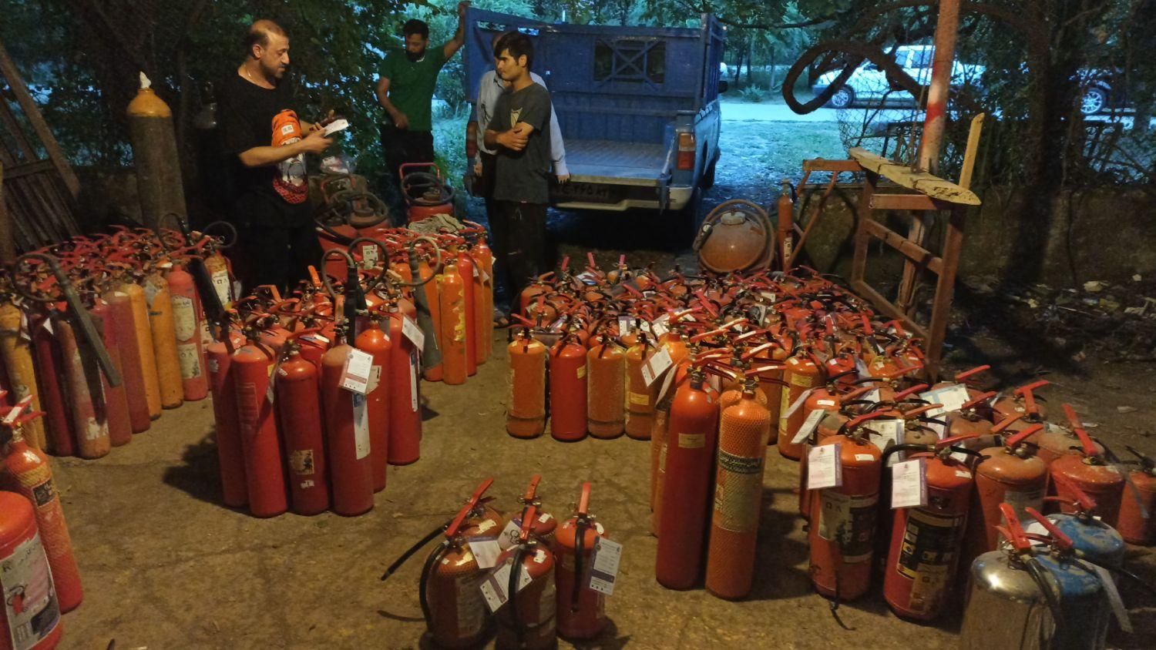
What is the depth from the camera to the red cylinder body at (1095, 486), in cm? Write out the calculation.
Edges: (1051, 462), (1121, 503)
Actual span across the line of sight ~ 30.8 cm
Apparent span = sqrt((1121 - 1051)**2 + (503 - 462)**2) = 81 px
Focal length ~ 770 px
Depth = focal length * actual span / apparent span = 770 * 30.8 / 81 = 292.8 cm
